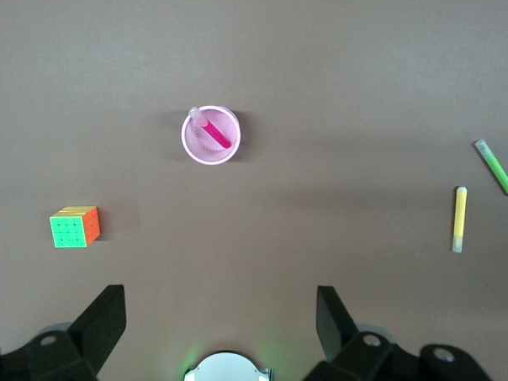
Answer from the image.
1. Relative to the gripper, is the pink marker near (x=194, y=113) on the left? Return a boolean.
true
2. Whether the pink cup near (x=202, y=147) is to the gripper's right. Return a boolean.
false
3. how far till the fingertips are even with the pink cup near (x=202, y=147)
42.0 centimeters
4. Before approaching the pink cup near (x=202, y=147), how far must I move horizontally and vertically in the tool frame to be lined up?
5.9 centimeters to the left; 8.8 centimeters up
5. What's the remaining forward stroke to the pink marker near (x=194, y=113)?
33.1 centimeters
